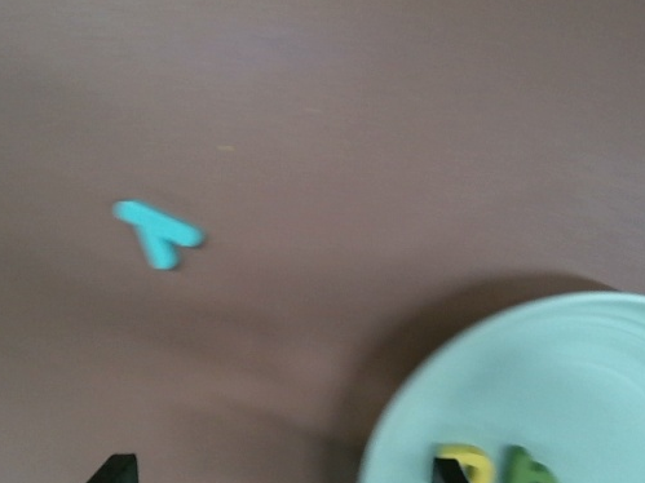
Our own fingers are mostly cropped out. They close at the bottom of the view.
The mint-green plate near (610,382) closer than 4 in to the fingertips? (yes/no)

No.

